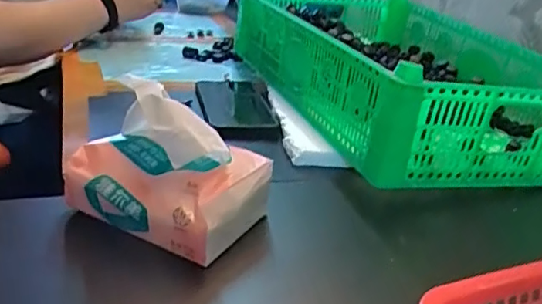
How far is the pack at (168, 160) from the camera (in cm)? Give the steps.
Opposite edges: (85, 143), (237, 239)
Actual span ≈ 13.7 cm
Span in pixels = √((237 − 85)² + (239 − 143)²) = 180 px
Focal length ≈ 570 px
Depth = focal length × actual span / span in pixels = 570 × 13.7 / 180 = 43.4 cm
